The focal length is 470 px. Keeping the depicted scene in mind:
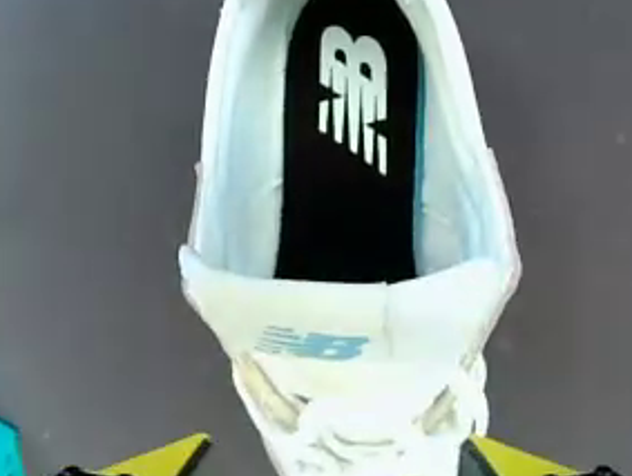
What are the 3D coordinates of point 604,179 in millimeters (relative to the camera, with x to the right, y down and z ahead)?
(147, -32, 210)

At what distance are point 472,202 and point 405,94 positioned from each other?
0.059 metres

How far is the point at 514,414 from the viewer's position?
0.232 m

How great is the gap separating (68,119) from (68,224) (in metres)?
0.063

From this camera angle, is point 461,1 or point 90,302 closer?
point 461,1

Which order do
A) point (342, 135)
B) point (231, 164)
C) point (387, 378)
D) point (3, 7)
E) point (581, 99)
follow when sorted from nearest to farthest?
point (387, 378) → point (231, 164) → point (342, 135) → point (581, 99) → point (3, 7)

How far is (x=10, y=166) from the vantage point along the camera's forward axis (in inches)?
10.20

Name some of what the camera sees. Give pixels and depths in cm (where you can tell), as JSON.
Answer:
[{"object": "white mesh sneaker", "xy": [349, 363]}, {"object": "black insole", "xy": [345, 173], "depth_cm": 18.7}]

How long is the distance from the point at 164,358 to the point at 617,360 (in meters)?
0.260

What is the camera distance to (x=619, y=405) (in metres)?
0.222

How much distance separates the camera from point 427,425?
0.146 meters

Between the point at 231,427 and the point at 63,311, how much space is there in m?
0.128

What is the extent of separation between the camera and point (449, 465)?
159 millimetres

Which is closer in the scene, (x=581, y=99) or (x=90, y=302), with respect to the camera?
(x=581, y=99)

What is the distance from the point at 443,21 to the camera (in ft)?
0.424

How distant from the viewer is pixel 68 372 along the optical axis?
0.272 meters

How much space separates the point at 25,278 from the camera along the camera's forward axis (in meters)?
0.267

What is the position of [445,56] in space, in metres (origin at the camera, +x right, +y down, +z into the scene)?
(0.039, -0.056, 0.135)
